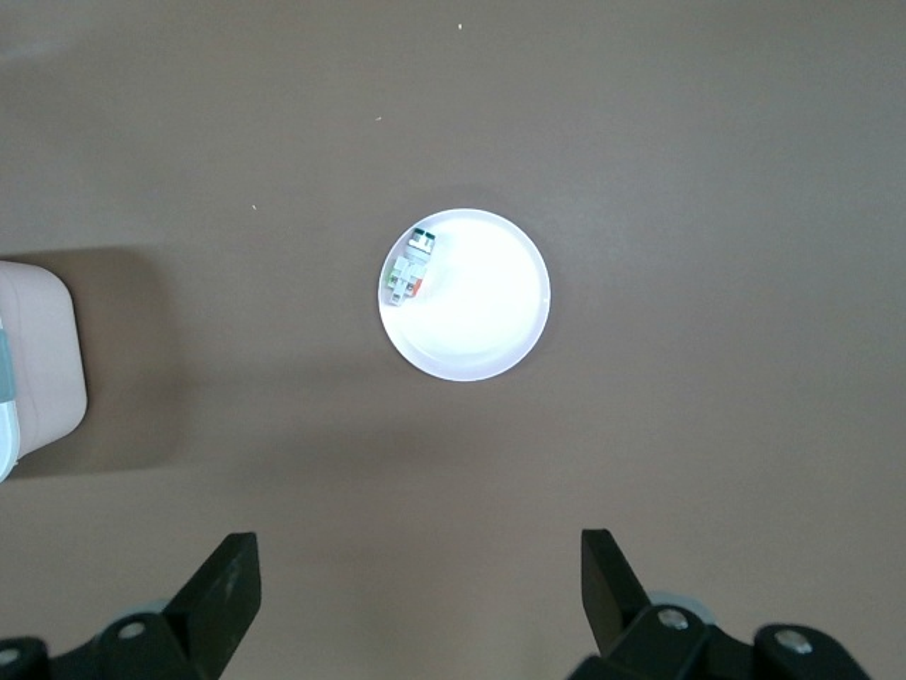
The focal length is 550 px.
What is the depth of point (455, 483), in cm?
63.3
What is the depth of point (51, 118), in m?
0.604
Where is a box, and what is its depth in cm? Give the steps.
Location: (36, 361)
Edge pixels: (43, 269), (43, 445)
Apparent size = 445 − 269 = 176 px
Physical size ≈ 18.7 cm
Depth = focal length × physical size ÷ apparent size = 550 × 18.7 ÷ 176 = 58.4 cm
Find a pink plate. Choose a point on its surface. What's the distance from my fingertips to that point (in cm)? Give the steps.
Where the fingertips would meet: pixel (420, 541), depth ≈ 16.4 cm
Pink plate: pixel (489, 320), depth ≈ 60.7 cm
Forward = object depth − fingertip depth = 60.7 − 16.4 = 44.3 cm
Right of the fingertips ≈ 4.7 cm
Down from the fingertips ≈ -8.3 cm
Distance = √(forward² + right² + down²) = √(44.3² + 4.7² + (-8.3)²) = 45.3 cm
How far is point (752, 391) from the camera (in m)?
0.611
